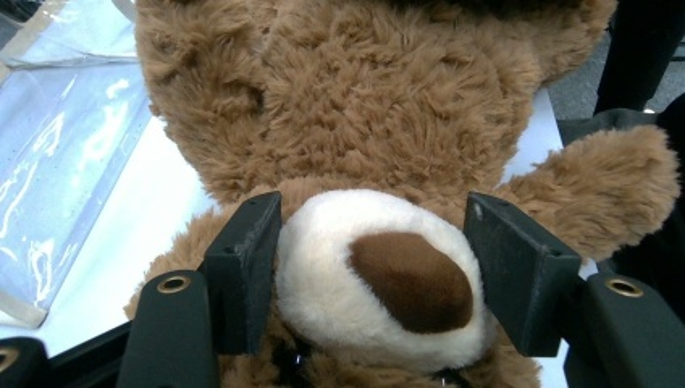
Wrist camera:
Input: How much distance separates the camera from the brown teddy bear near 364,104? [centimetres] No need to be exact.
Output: 15 cm.
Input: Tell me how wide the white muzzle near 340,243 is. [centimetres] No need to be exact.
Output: My estimate is 5 cm.
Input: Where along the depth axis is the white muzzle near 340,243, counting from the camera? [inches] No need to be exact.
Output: That's 4 in.
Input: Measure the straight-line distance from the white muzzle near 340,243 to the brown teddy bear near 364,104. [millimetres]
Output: Around 80 mm.
